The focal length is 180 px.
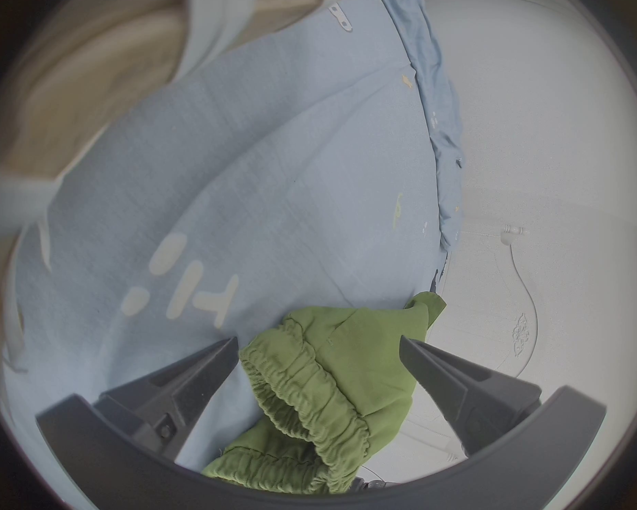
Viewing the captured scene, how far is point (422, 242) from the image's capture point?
0.365 m

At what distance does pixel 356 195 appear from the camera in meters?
0.134

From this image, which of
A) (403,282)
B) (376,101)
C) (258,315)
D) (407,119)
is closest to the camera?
(258,315)

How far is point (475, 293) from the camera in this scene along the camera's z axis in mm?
795

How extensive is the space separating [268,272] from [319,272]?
0.040 metres

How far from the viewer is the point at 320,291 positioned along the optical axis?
12.1 cm

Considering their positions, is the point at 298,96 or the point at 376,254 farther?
the point at 376,254

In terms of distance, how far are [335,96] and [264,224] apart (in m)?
0.104

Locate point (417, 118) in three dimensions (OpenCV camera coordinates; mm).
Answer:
(183, -253, 252)

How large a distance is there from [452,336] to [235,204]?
1111mm

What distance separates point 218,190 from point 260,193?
0.062 feet

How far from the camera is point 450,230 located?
62.8 centimetres

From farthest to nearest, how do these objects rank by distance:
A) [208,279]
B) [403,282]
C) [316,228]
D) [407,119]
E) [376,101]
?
[403,282] > [407,119] > [376,101] > [316,228] > [208,279]

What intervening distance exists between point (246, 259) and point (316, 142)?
0.077 meters

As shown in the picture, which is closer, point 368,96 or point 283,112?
point 283,112

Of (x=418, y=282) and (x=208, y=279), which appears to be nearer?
(x=208, y=279)

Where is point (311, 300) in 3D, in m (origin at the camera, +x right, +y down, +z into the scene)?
(-0.005, 0.030, 0.116)

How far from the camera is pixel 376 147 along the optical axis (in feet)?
0.488

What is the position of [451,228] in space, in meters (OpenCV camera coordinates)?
(0.548, -0.109, 0.621)

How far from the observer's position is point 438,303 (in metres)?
0.346

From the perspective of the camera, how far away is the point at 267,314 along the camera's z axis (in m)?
0.091

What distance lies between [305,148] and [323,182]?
2.3 centimetres

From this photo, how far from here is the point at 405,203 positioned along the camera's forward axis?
0.231 meters
